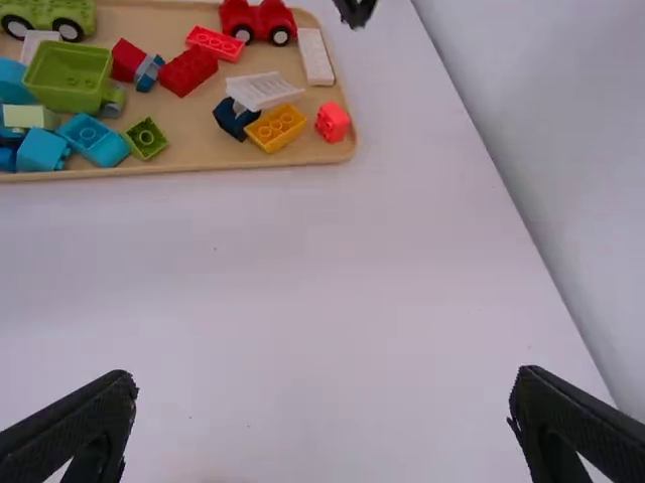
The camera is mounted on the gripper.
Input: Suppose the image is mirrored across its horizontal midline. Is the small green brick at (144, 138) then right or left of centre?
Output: left
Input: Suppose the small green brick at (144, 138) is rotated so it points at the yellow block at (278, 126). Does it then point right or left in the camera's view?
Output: right
